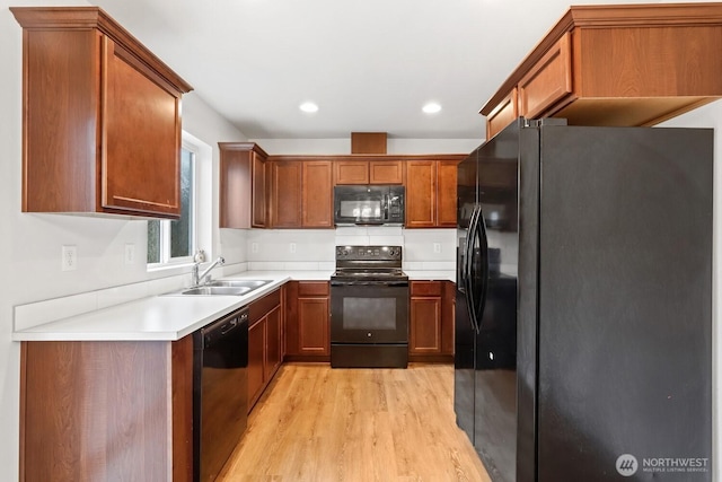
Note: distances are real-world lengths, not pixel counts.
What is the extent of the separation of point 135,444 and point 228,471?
0.72 metres

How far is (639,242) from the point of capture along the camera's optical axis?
1.47 metres

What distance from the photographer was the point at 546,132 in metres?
1.48

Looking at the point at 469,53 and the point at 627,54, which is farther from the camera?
the point at 469,53

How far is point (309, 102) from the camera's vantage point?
10.5 ft

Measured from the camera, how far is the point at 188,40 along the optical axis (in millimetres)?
2209

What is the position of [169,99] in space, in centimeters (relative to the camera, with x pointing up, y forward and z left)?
(74, 198, 100)

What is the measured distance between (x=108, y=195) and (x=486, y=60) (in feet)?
7.51

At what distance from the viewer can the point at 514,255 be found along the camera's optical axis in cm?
153

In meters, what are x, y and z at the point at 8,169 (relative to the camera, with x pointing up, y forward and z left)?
(0.28, 1.47, 1.37)

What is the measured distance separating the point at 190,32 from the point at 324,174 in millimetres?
2050

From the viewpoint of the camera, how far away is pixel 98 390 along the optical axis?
1486mm

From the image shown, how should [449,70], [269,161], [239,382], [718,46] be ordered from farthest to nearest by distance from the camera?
[269,161]
[449,70]
[239,382]
[718,46]

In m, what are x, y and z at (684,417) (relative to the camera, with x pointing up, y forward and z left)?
(-0.69, 1.47, -1.26)

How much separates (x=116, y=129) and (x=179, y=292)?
4.27 feet

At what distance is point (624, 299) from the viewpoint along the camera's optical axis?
1477 millimetres

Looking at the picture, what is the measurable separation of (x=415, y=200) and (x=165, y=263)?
2454 mm

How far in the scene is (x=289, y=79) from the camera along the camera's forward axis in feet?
9.00

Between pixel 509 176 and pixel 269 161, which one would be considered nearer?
pixel 509 176

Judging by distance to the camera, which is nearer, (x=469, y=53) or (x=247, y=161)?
(x=469, y=53)

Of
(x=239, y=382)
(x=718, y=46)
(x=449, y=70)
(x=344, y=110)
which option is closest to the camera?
(x=718, y=46)

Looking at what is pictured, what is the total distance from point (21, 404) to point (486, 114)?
288 cm

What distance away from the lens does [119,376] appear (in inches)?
58.6
